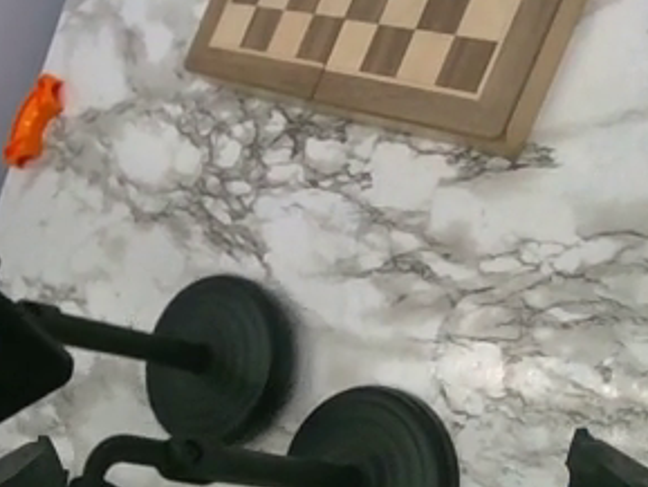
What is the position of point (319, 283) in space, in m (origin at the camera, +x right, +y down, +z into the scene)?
(-0.003, 0.026, 0.553)

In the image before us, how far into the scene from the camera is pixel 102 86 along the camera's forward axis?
0.774m

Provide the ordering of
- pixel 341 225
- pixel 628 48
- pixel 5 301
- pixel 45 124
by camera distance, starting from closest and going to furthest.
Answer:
pixel 5 301 < pixel 628 48 < pixel 341 225 < pixel 45 124

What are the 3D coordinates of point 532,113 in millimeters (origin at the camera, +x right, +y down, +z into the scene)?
(114, -70, 486)

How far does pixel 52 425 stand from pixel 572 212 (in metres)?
0.437

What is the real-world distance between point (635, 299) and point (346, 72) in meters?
0.232

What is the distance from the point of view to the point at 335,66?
1.855 ft

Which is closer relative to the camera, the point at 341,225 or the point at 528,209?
the point at 528,209

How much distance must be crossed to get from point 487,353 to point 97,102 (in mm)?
452

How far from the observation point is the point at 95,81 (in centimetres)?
78.4

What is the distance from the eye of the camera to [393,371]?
0.497 meters

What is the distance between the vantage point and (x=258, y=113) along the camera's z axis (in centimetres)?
63.7

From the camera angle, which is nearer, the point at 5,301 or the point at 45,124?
the point at 5,301

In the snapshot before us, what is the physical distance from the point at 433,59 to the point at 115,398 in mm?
333

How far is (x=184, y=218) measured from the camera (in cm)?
65.3

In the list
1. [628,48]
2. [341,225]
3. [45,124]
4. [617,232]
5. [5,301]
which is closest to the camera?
[5,301]

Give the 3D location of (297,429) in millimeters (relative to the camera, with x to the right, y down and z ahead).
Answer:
(-16, 110, 510)

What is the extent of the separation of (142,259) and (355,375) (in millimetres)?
230

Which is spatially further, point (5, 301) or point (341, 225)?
point (341, 225)

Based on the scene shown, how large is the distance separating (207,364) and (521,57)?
0.865 feet

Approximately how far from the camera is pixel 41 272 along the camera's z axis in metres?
0.751

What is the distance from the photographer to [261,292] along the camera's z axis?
1.848 ft

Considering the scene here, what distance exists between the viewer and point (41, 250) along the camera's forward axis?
29.96 inches
